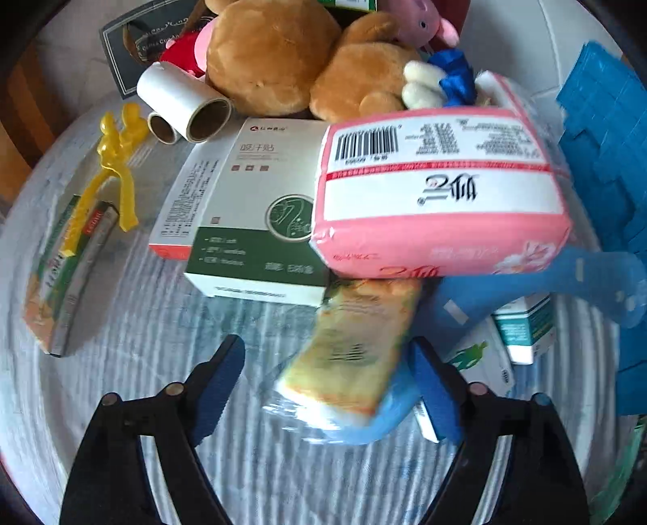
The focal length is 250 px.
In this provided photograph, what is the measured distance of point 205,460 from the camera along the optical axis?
101 mm

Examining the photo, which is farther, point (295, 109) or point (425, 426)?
point (295, 109)

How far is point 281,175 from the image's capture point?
0.438 feet

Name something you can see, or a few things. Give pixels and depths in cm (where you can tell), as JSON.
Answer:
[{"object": "pink tissue pack", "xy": [440, 194]}, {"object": "yellow clip toy", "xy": [117, 161]}, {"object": "yellow tissue packet", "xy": [352, 355]}, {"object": "brown bear", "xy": [275, 53]}, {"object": "green-and-white box", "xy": [251, 225], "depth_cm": 12.0}]

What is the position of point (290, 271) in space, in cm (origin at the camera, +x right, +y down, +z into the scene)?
(-1.4, 0.0, 11.1)

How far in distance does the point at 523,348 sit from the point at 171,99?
291mm

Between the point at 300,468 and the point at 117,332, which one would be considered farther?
the point at 117,332

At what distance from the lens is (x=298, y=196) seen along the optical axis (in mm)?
128

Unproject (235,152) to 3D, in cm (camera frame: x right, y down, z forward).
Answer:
(-5.6, -7.8, 14.1)

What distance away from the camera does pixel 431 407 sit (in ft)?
0.264

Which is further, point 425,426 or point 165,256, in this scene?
point 165,256

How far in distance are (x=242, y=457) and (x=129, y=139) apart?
31.5 cm

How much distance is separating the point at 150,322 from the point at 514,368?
24.6 centimetres

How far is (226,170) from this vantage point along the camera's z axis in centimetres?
13.4

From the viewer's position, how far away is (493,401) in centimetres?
6.0

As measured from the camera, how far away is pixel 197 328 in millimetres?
132

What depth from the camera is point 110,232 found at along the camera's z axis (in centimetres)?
15.6

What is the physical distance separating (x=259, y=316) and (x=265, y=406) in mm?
51
